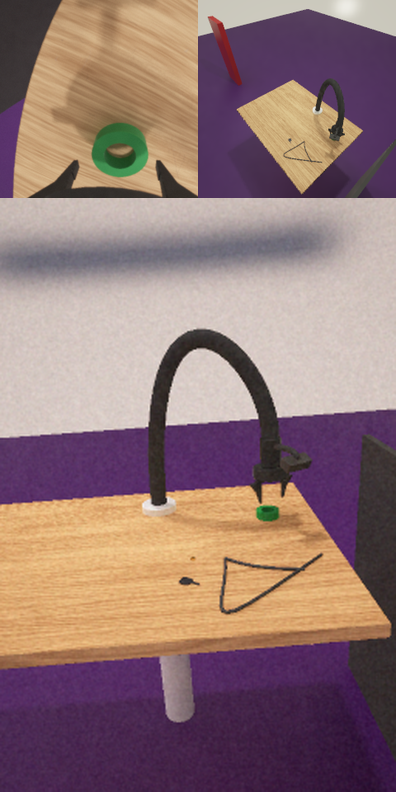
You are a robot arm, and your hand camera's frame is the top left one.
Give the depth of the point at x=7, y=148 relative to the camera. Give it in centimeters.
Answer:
112.3 cm.
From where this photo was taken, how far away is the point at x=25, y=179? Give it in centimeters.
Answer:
21.6 cm.
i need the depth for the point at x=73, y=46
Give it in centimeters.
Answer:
15.0 cm.
